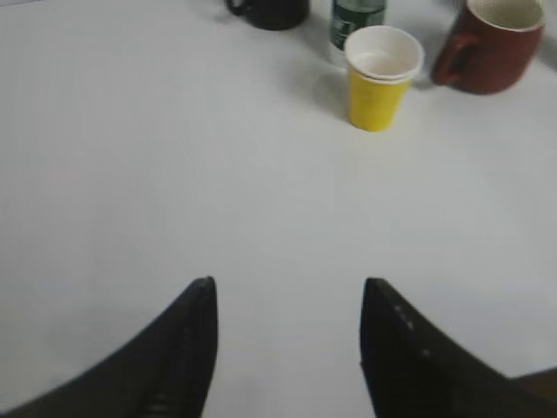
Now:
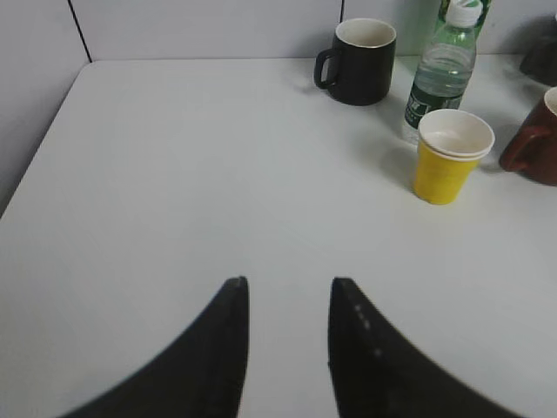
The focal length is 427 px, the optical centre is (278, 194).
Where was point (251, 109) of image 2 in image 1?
[161, 48]
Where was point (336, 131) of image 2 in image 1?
[260, 64]
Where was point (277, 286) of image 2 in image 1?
[219, 247]
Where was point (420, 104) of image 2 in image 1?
[343, 22]
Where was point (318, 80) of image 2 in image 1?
[230, 5]
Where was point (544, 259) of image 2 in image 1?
[480, 172]
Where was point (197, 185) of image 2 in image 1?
[113, 147]
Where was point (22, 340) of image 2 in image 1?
out of view
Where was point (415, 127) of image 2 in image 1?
[342, 50]
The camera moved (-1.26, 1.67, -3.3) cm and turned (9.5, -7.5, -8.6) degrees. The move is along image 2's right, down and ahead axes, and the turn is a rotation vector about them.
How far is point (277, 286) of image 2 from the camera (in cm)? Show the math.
In image 1: (219, 247)
Lens distortion: small
With the camera's turn undone = (219, 247) rotated by (-9.5, 7.5, 8.6) degrees = (261, 314)
Parallax in y = 314 − 286 = 28 px
Pixels from centre = 314 − 194 = 120 px
Depth = (focal length × move down − pixels from centre × move ahead) / parallax = (427 × 1.67 − 120 × (-3.3)) / 28 = (713.09 − (-396)) / 28 = 1109.09 / 28 = 39.6 cm
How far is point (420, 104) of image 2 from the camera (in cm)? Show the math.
In image 1: (343, 22)
Lens distortion: small
With the camera's turn undone = (343, 22) rotated by (-9.5, 7.5, 8.6) degrees = (417, 111)
Parallax in y = 111 − 104 = 7 px, too small to triangulate
Depth by eye ≈ 50.4 cm
